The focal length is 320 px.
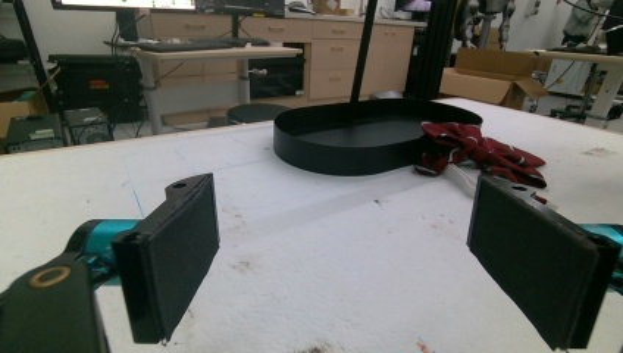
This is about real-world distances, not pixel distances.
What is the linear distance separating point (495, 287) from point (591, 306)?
0.139 metres

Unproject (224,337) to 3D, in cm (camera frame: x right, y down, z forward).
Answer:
(-4.0, 7.3, 14.4)

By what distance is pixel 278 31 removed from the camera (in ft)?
6.981

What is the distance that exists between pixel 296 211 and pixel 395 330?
121mm

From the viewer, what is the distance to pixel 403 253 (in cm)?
20.9

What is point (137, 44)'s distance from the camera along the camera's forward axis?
1476mm

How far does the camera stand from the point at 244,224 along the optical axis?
23.0cm

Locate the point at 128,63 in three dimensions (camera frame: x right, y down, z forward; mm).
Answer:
(-1204, -741, 2082)

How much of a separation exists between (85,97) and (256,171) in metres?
2.384

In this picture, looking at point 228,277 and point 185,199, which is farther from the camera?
point 228,277

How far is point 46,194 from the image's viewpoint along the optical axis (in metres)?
0.253

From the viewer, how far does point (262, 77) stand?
2280 millimetres

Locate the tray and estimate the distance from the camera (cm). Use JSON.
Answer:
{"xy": [346, 150], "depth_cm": 30.0}

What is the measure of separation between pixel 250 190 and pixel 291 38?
2146mm

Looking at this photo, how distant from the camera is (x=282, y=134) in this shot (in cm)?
32.8

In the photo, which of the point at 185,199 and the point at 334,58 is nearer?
the point at 185,199

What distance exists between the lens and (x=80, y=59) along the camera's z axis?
202.9 cm

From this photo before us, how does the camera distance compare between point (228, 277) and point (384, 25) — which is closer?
point (228, 277)

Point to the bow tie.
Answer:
(482,150)
